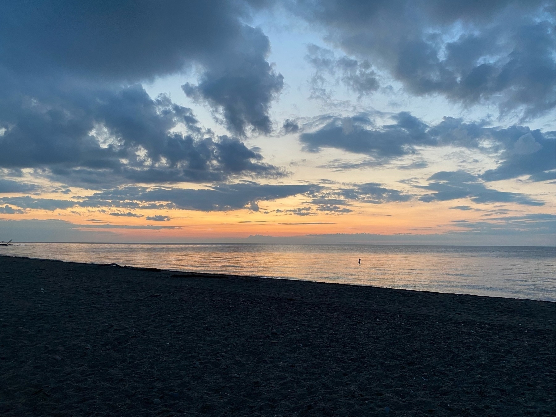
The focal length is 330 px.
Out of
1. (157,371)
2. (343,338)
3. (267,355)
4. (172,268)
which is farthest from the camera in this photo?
(172,268)

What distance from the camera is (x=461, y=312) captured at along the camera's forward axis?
15.0m

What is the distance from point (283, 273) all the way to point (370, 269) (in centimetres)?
1679

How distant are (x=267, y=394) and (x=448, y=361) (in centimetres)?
514

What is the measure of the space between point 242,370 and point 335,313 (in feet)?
23.7

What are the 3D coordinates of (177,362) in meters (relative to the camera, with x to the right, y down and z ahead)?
(-2.38, 3.65, 7.92)

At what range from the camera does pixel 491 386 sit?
289 inches

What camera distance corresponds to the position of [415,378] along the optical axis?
7598 millimetres

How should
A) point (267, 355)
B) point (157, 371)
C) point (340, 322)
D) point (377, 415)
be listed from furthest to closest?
point (340, 322) > point (267, 355) > point (157, 371) > point (377, 415)

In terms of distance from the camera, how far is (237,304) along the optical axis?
610 inches

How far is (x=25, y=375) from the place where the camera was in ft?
22.3

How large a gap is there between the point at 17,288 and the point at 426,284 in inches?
1267

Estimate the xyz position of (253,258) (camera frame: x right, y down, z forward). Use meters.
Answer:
(-5.72, 11.77, 78.81)

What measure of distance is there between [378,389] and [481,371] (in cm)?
313

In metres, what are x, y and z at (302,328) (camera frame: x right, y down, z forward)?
(0.86, 4.14, 11.50)

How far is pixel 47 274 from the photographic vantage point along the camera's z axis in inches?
941

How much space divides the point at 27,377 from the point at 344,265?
53.6 metres

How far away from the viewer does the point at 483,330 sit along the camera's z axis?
12.0 meters

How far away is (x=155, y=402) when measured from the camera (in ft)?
19.7

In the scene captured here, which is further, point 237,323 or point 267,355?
point 237,323

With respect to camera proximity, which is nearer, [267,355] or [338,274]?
[267,355]

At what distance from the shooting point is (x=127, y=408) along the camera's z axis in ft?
18.9

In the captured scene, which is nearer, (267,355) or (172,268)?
(267,355)
